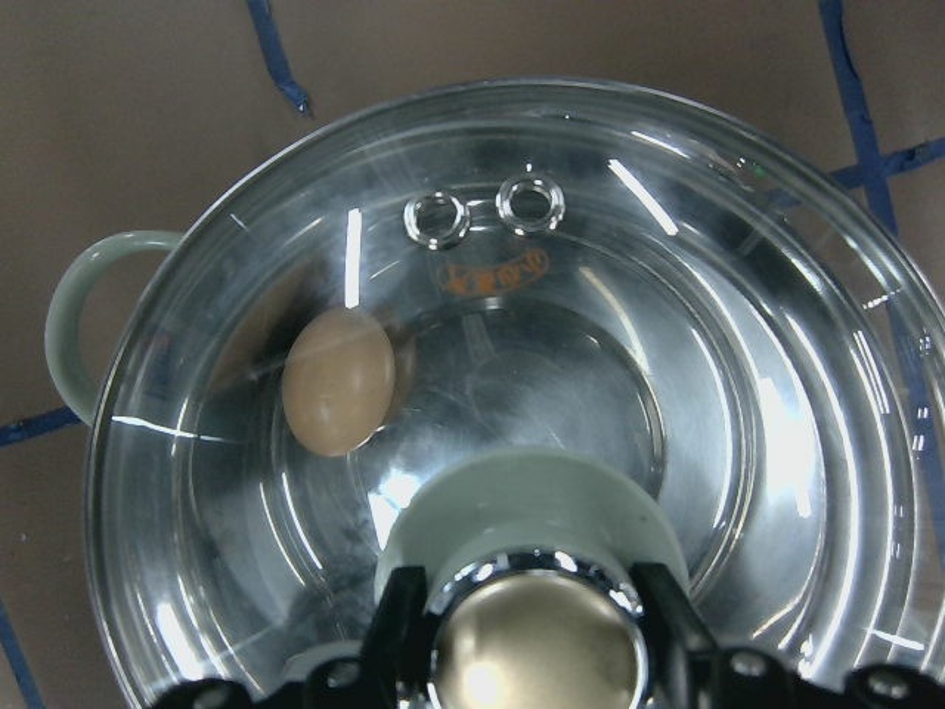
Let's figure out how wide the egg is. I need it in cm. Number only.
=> 3.6
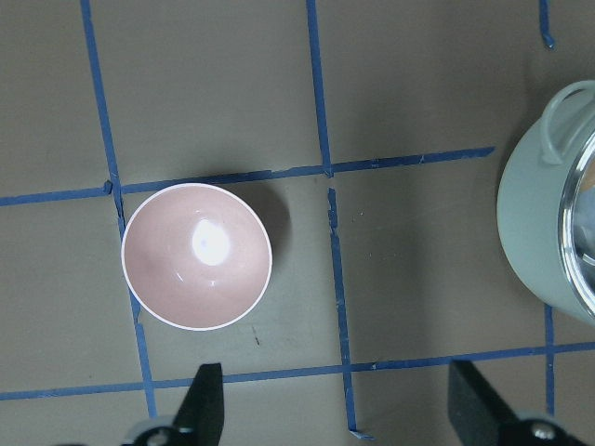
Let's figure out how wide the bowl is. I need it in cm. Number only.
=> 15.0
